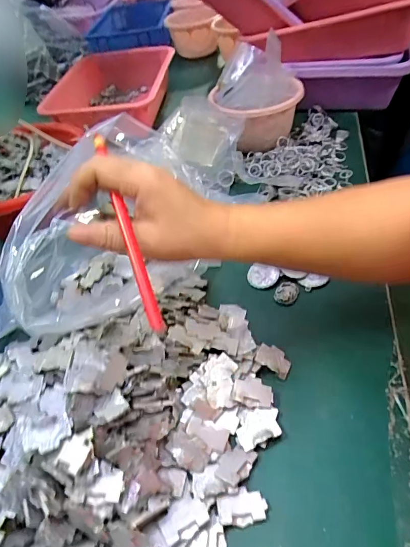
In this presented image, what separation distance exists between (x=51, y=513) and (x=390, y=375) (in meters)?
0.299

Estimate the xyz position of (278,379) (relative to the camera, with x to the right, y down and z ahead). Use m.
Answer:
(0.069, 0.101, 0.374)

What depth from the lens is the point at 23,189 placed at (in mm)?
539

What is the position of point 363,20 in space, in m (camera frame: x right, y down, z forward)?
(0.217, -0.347, 0.538)

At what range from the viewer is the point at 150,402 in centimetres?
33.8

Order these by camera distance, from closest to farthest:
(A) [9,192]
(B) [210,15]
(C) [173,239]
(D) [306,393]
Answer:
1. (C) [173,239]
2. (D) [306,393]
3. (A) [9,192]
4. (B) [210,15]

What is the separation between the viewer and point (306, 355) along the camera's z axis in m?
0.392

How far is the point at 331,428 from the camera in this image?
0.341 m

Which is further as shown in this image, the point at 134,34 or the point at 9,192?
the point at 134,34

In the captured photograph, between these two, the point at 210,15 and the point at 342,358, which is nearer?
the point at 342,358

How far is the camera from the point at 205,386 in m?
0.359

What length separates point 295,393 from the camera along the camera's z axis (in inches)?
14.38

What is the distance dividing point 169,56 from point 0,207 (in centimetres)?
57.1

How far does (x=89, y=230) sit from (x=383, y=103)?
565 mm

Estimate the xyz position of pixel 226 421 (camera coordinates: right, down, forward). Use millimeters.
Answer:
(19, 131, 352)

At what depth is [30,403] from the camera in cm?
32.9

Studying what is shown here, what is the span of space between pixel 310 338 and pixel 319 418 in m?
0.083

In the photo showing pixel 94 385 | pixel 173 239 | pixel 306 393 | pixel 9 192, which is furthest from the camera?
pixel 9 192

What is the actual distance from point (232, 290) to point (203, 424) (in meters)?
0.164

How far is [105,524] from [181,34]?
1.047 metres

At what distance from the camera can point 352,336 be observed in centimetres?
40.0

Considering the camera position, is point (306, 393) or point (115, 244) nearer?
point (115, 244)

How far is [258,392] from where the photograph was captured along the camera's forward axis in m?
0.352
